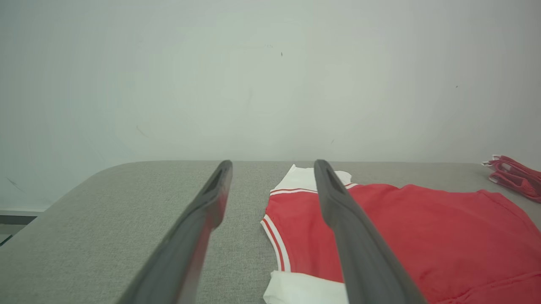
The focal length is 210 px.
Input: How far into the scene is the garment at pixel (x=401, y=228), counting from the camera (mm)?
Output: 285
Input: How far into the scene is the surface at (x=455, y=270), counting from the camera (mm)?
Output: 226
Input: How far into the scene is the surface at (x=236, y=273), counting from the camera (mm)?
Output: 224
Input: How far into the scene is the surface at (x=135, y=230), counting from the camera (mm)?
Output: 273
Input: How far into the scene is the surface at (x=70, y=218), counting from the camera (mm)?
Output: 299
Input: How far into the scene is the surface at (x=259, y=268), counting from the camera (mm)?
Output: 230
